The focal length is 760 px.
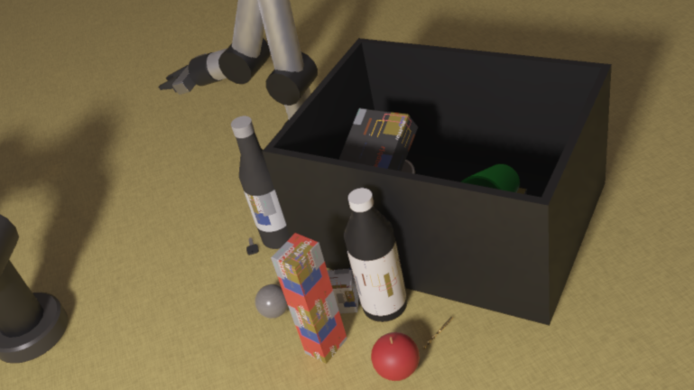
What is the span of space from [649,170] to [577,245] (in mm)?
222

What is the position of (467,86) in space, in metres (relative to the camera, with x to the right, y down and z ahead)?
(0.187, -0.169, 1.190)

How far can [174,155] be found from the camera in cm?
147.7

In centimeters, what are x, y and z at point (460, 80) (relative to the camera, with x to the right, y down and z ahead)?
(17.7, -17.7, 118.9)

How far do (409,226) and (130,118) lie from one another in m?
0.822

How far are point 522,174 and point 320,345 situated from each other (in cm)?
46.2

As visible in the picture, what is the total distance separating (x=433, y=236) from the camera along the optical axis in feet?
3.307

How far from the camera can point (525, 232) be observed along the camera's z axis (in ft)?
3.029

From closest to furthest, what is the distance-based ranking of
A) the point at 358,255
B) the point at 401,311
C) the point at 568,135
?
1. the point at 358,255
2. the point at 401,311
3. the point at 568,135

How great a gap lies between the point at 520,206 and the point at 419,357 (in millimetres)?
242

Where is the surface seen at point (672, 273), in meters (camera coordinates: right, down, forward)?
(0.449, 0.108, 1.047)

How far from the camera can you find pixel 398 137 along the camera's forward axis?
111.0cm

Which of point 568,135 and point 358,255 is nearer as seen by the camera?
point 358,255

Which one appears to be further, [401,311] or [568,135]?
[568,135]

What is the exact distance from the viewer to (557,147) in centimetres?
118.7

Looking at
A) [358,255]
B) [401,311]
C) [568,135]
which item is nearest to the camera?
[358,255]

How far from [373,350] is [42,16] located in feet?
5.076

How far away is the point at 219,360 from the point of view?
107.9 cm

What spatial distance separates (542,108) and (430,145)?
0.742ft

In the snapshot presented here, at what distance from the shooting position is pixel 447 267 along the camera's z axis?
3.408ft

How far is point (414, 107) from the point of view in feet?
4.170

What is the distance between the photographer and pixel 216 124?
1.533 metres
